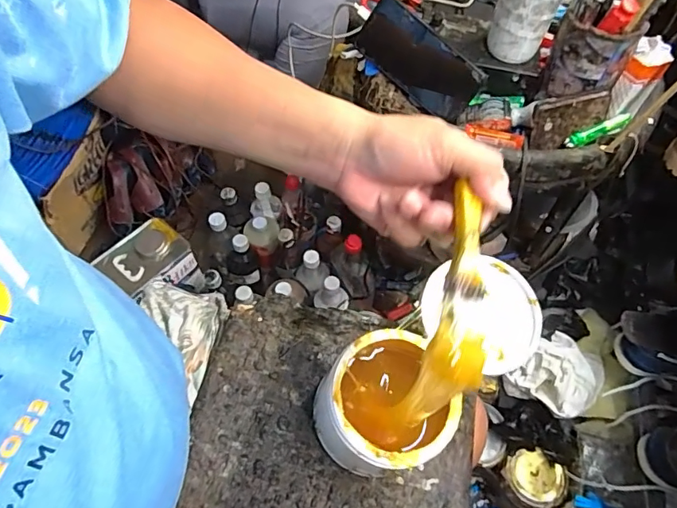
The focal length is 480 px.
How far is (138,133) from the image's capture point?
107.5 cm

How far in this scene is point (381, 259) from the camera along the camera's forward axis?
1005 mm

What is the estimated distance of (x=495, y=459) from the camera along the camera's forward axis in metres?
0.80

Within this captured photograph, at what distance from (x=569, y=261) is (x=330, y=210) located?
18.51 inches

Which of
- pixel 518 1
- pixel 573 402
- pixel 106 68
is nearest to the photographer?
pixel 106 68

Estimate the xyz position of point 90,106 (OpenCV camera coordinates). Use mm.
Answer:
(-515, -308, 1003)

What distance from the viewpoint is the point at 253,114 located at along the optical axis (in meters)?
0.35

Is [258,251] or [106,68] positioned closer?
[106,68]

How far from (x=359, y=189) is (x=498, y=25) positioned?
35.1 centimetres

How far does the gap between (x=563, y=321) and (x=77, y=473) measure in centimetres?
77.4

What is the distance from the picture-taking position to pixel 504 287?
443mm

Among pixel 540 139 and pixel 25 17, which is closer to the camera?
pixel 25 17

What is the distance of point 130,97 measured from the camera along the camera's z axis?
13.97 inches

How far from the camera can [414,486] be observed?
42.2 cm

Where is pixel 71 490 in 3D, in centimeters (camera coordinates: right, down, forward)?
(-14.1, 12.5, 26.0)

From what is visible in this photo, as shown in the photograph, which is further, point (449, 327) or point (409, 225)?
point (409, 225)

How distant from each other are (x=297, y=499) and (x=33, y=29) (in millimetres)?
375

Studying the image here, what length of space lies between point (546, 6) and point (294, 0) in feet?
1.99

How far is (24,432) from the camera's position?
23.5cm

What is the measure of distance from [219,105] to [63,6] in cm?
10.9

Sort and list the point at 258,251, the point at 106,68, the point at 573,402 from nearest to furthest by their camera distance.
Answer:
the point at 106,68, the point at 573,402, the point at 258,251

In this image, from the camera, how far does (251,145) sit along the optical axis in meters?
0.36

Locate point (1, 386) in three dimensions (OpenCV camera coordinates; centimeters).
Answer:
(-14.9, 5.9, 21.8)
